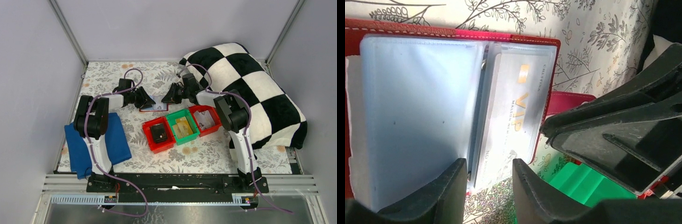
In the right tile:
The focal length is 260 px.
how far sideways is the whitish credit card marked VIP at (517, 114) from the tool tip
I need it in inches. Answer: 0.7 right
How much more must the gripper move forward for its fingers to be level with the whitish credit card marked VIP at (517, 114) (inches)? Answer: 1.2
